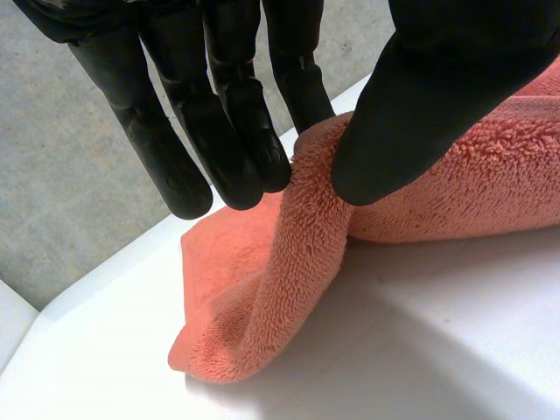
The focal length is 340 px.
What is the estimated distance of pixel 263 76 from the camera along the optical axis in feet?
2.192

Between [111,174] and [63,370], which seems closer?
[63,370]

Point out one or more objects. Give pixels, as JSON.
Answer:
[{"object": "table", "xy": [420, 350]}]

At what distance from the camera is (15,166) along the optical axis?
1.857 ft

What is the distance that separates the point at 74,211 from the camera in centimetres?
61.1

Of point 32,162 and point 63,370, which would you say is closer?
point 63,370

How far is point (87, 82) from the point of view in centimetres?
57.2

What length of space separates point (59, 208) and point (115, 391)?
413 millimetres

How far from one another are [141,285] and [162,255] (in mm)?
64

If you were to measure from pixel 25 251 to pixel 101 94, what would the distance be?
30.6 centimetres

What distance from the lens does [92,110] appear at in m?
0.584

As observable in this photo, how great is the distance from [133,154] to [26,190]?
7.22 inches

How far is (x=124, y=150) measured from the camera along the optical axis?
2.016 feet

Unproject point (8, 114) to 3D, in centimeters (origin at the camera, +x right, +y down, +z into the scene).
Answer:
(-43.7, -15.9, 54.6)

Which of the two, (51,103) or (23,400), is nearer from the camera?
(23,400)

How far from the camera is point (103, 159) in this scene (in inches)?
23.89

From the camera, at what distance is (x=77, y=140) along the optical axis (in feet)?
1.925

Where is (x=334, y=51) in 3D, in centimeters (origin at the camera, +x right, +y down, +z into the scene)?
(11.1, -33.3, 70.4)
